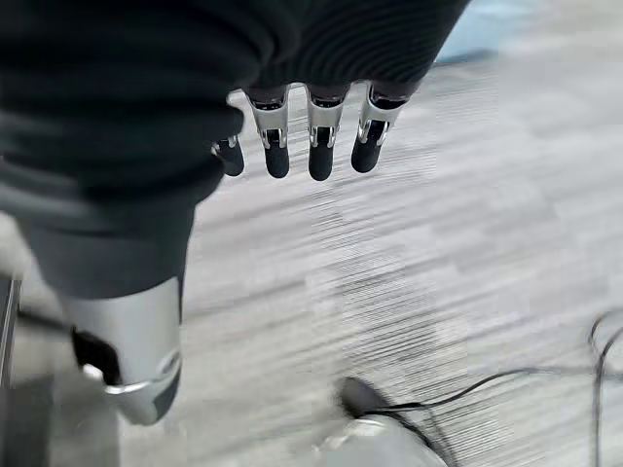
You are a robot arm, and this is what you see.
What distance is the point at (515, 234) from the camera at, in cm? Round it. 69 centimeters
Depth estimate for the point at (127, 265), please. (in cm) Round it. 6 centimeters
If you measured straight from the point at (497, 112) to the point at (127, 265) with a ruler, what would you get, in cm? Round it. 103 centimeters
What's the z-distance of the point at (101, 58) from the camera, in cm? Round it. 4 centimeters
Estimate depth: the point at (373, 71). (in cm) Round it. 9 centimeters
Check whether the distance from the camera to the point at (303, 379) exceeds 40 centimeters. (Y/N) Y
